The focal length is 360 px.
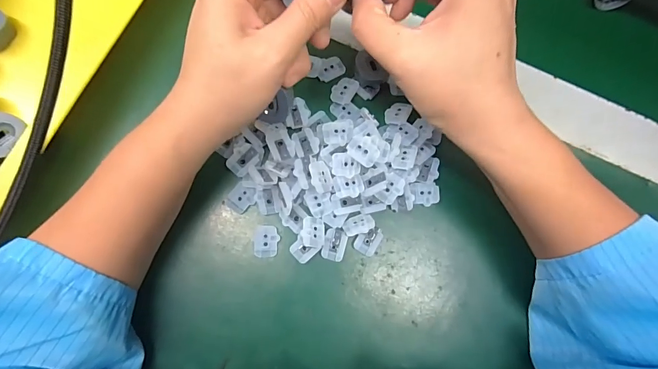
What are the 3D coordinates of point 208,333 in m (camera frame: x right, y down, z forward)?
(-0.080, 0.100, 0.240)

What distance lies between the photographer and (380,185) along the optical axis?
0.25 metres

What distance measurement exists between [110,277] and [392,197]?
0.18 metres

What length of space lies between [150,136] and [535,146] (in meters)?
0.20

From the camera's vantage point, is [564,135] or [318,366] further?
[564,135]

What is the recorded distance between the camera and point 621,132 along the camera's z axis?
288mm

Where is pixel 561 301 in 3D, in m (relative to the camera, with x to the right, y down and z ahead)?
(0.143, 0.072, 0.222)

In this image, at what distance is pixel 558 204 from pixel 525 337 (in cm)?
12.0

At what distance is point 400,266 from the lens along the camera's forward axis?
10.14 inches

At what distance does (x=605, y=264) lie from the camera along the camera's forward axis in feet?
0.63

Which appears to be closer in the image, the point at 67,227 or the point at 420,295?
the point at 67,227

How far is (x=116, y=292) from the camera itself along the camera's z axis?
0.640ft

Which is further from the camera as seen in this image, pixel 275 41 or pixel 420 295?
pixel 420 295

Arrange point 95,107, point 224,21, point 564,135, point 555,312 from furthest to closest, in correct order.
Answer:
point 564,135
point 95,107
point 555,312
point 224,21

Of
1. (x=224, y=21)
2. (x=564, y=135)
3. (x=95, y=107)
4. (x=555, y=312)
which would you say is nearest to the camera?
(x=224, y=21)

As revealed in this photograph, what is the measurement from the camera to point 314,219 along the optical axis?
251mm

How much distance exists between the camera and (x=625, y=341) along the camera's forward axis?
0.20 metres

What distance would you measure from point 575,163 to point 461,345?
0.466ft

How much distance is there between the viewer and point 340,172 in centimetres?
24.5

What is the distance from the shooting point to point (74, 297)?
179 mm

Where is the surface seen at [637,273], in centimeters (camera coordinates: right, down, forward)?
(15.9, 4.6, 18.6)

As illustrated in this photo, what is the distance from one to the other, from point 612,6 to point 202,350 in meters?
0.43

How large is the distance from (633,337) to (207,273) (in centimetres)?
25.7
